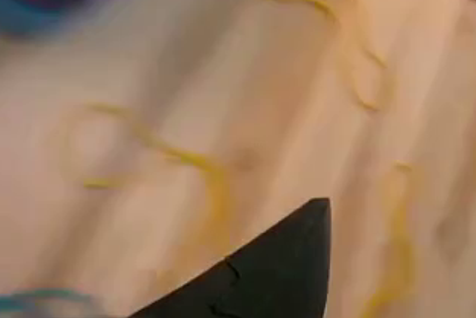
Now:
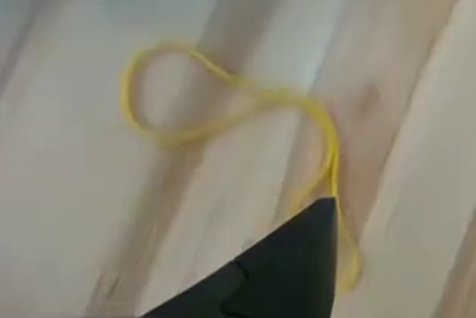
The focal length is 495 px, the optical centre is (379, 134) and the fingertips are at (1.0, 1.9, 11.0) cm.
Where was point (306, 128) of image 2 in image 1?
[200, 180]
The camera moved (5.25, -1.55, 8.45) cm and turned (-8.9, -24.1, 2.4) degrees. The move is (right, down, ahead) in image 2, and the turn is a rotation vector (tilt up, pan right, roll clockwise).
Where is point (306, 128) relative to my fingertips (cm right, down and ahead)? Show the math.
Same point in image 1: (200, 180)
Lens distortion: small
Without the rotation = (200, 180) rotated by (8.9, 24.1, -2.4) degrees = (416, 104)
Parallax in x = 416 - 306 = 110 px
Pixels from centre = 416 - 379 = 37 px
Depth = (focal length * move right - pixels from centre * move ahead) / parallax = (495 * 5.25 - 37 * 8.45) / 110 = (2598.75 - 312.65) / 110 = 2286.1 / 110 = 20.8 cm
Right of the camera = (x - centre x) * depth / focal length = (306 - 379) * 20.8 / 495 = -3.1 cm
Down from the camera = (y - centre y) * depth / focal length = (128 - 134) * 20.8 / 495 = -0.3 cm
Offset = (right, down, depth) - fingertips = (-3.1, -0.3, 20.8) - (1.0, 1.9, 11.0) = (-4.1, -2.2, 9.8) cm
Would the fingertips close on that exact spot? no
